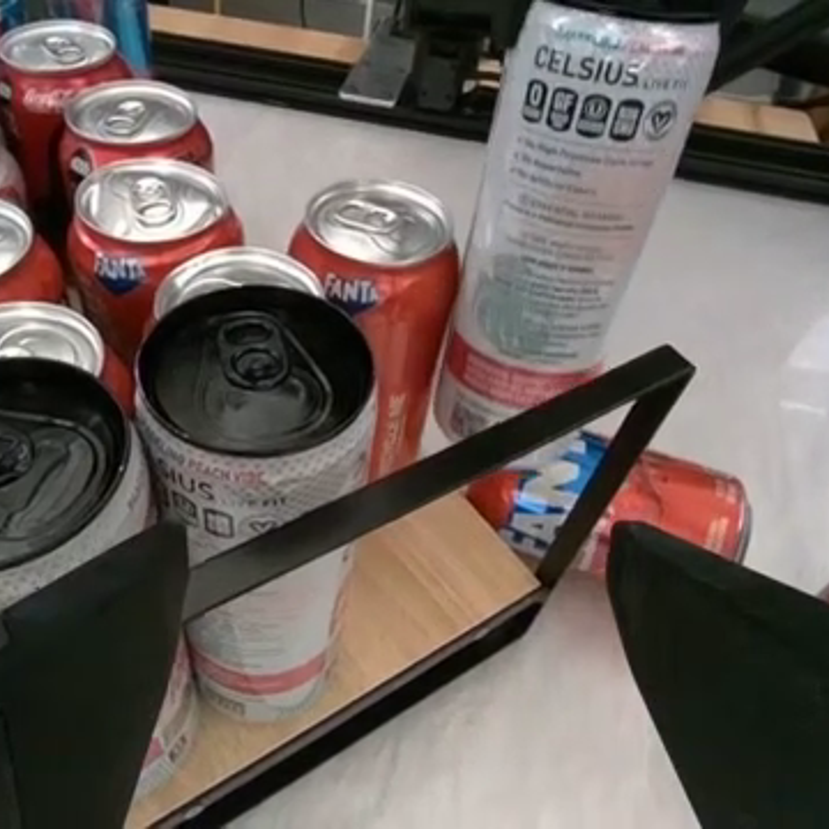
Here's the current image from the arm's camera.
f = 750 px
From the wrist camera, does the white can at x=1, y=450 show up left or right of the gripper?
That's left.
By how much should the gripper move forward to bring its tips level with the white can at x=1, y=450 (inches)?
1.6 inches forward.
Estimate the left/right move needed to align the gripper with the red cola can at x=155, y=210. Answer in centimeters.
Just about 6.9 centimeters left.
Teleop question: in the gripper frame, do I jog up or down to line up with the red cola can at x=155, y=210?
You'd move up.
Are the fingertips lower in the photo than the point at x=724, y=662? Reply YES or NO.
NO.
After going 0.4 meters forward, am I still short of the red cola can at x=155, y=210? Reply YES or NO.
NO
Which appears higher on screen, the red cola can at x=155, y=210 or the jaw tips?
In the camera image, the red cola can at x=155, y=210 appears higher than the jaw tips.
